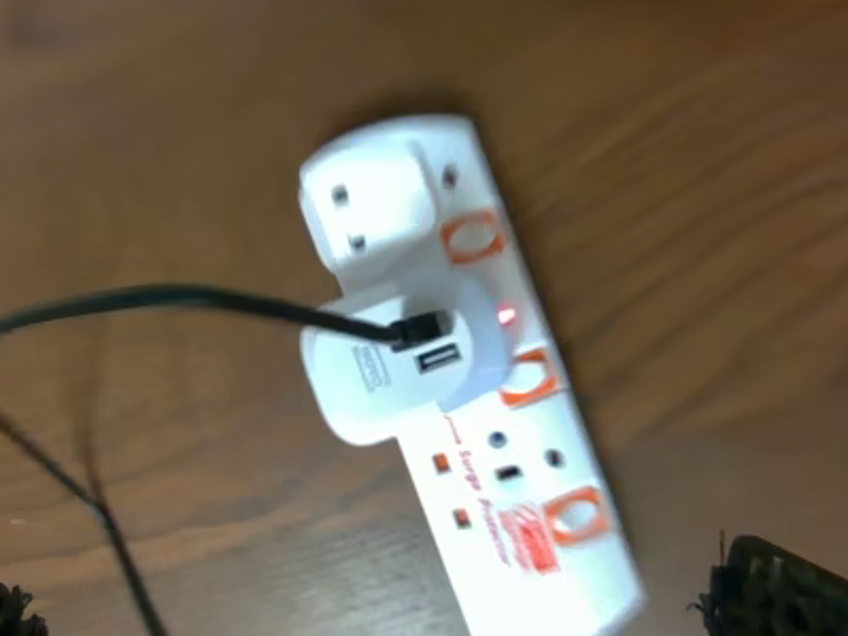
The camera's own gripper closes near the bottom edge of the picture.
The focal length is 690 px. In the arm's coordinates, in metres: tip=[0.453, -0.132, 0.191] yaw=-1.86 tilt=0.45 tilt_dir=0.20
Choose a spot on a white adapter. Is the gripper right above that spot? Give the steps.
White adapter: pixel (466, 396)
Spot straight below the gripper: (447, 444)
Gap right in the picture ≈ 0.009 m
Gap up in the picture ≈ 0.020 m
Picture right, in the arm's axes = (cos(yaw), sin(yaw)) = (cos(-1.86), sin(-1.86)) = (-0.285, -0.958)
Picture up, in the arm's axes = (-sin(yaw), cos(yaw)) = (0.958, -0.285)
Move = gap right × picture right + gap up × picture up = 0.009 × (-0.285, -0.958) + 0.020 × (0.958, -0.285) = (0.017, -0.014) m
Goal = tip + move = (0.453, -0.132) + (0.017, -0.014) = (0.470, -0.146) m
Distance to move = √(0.017² + (-0.014)²) = 0.022 m
Lined up (within 0.02 m)? 0.022 ≥ 0.02, so no
